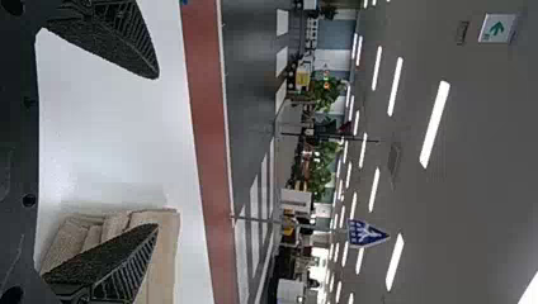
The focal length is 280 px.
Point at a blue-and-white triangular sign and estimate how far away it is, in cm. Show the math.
Pixel: (366, 233)
Opposite edges: (348, 233), (386, 233)
Span in pixels = 386 − 348 = 38 px
Physical span ≈ 44.4 cm
Depth = focal length × physical span ÷ span in pixels = 280 × 44.4 ÷ 38 = 327.2 cm
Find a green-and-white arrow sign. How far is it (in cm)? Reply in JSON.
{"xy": [496, 28], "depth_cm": 237.3}
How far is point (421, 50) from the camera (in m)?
4.615
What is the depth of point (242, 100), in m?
3.988
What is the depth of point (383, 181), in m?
6.278
